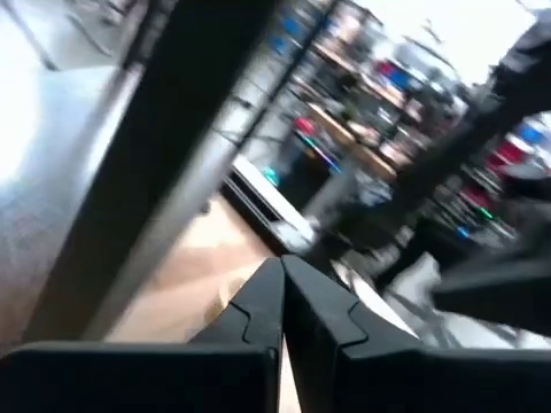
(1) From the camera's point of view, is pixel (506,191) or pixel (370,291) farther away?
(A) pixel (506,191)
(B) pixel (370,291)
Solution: B
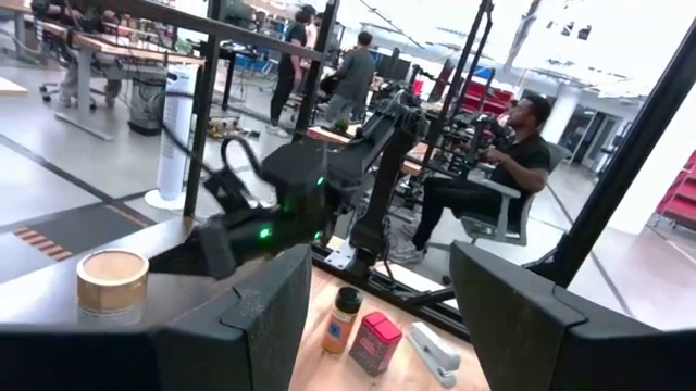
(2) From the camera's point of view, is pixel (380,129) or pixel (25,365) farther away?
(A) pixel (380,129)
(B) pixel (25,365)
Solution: A
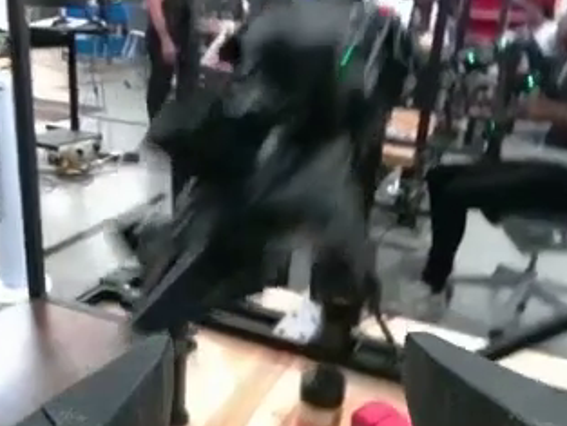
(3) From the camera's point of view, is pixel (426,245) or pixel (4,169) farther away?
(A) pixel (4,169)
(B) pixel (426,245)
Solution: B
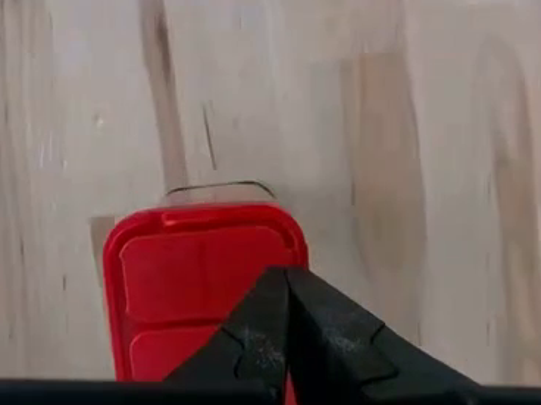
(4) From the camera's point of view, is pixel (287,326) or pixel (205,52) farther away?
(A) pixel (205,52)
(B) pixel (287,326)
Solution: A
